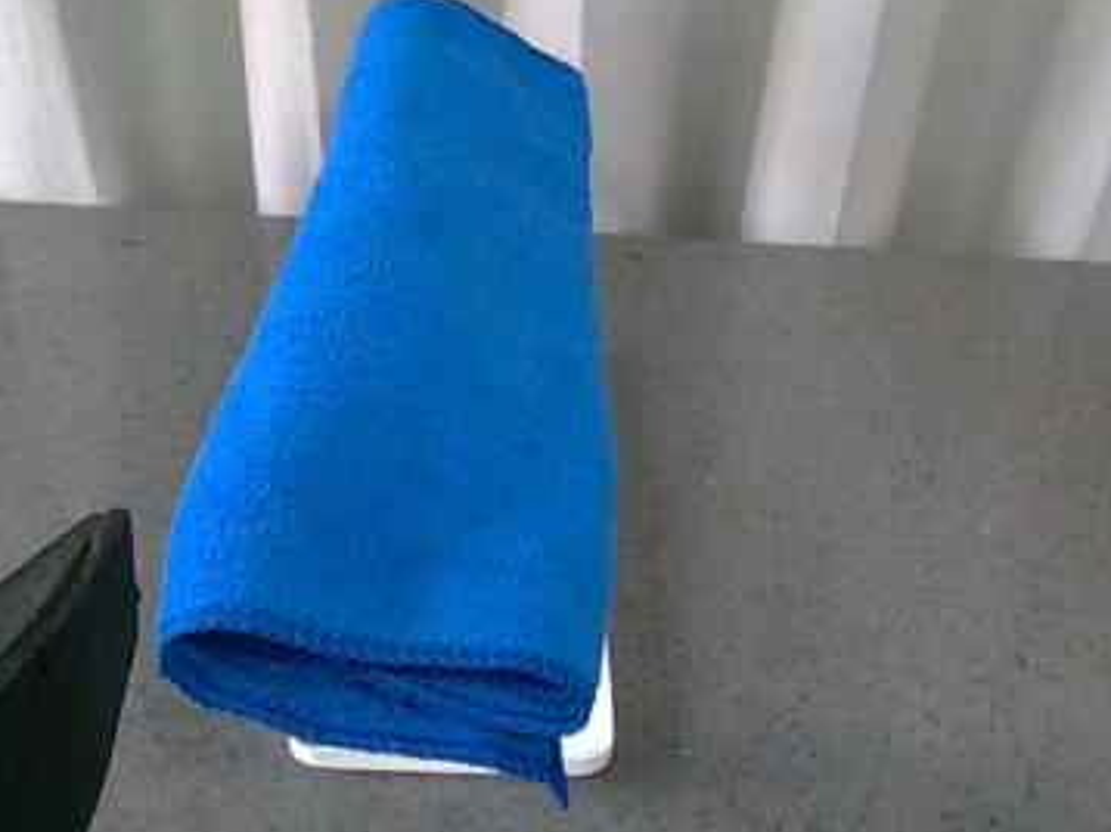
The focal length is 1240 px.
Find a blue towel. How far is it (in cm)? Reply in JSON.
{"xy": [389, 557], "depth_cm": 29.0}
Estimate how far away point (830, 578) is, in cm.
48.6
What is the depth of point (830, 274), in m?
0.70
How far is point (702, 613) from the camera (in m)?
0.47
